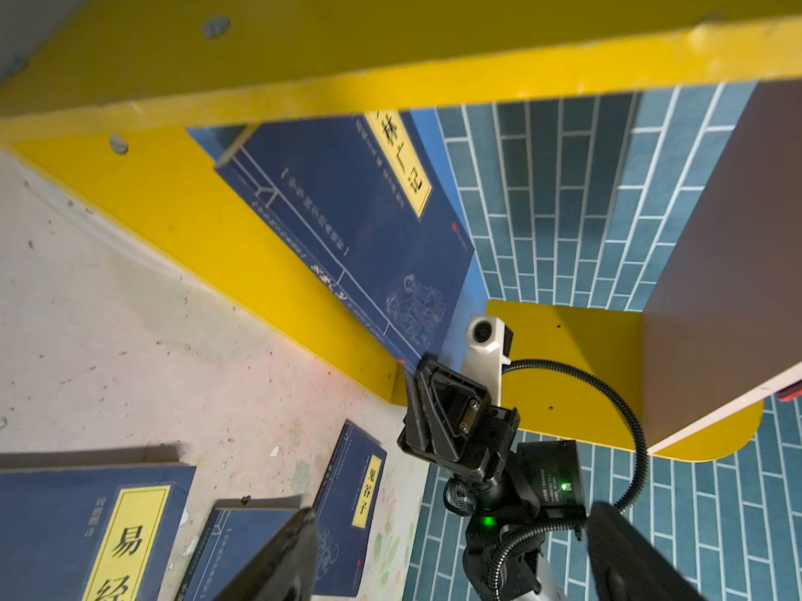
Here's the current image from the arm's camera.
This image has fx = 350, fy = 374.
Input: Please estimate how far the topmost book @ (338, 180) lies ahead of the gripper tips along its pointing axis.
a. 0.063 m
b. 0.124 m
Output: b
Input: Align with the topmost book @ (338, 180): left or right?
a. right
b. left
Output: b
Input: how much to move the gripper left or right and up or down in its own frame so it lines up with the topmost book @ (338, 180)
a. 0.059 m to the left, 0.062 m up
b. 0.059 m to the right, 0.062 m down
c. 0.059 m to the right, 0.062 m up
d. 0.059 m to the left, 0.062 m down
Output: a
